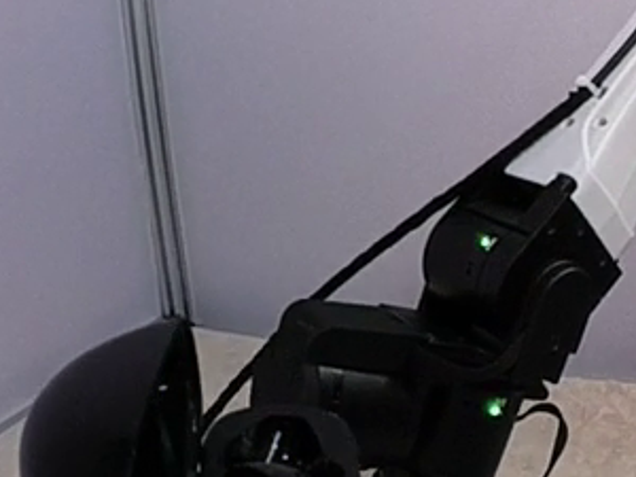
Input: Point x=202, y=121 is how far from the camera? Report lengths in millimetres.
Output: I'd estimate 944 mm.
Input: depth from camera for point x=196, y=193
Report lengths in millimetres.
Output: About 984 mm.
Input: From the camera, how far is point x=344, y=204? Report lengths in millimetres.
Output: Around 896 mm.
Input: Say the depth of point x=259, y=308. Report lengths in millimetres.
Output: 996 mm, roughly.
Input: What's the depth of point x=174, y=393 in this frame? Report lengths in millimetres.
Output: Estimated at 95 mm.
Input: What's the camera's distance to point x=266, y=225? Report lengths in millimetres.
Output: I'd estimate 952 mm.
